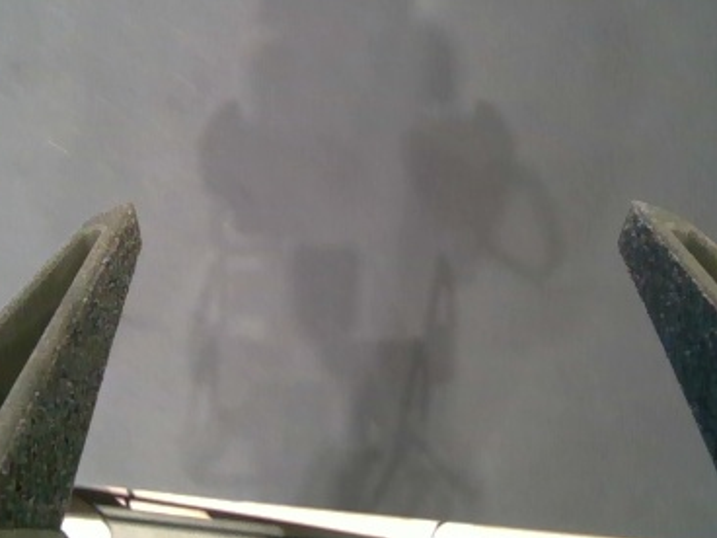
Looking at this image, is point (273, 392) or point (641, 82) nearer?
point (641, 82)

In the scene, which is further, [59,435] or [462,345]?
[462,345]

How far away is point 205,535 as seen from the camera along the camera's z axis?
1.423 feet

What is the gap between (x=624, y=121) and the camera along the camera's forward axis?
273 millimetres

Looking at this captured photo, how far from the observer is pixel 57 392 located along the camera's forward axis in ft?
0.279

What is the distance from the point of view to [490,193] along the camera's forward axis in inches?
11.23

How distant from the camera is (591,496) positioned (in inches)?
14.71

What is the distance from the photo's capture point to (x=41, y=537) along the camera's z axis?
0.062 m

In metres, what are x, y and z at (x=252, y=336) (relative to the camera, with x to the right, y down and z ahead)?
(-0.053, 0.033, 0.313)

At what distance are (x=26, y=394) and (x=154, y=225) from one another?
0.705ft

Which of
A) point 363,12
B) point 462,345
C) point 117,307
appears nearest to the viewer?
point 117,307

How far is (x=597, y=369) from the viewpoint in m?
0.332

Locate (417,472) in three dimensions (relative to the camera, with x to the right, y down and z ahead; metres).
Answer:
(0.033, 0.114, 0.359)

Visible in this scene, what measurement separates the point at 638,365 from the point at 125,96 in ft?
0.915

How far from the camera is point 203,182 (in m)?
0.275

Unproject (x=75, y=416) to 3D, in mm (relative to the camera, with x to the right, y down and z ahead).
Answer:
(-43, 22, 93)

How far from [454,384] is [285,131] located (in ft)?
0.517

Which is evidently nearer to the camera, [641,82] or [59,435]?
[59,435]

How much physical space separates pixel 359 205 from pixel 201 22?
101 millimetres

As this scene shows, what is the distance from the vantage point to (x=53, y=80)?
0.824 feet

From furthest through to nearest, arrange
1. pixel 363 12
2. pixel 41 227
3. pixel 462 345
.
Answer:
pixel 462 345, pixel 41 227, pixel 363 12

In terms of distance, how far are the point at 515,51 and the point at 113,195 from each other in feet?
0.596

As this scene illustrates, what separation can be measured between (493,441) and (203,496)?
0.546 ft
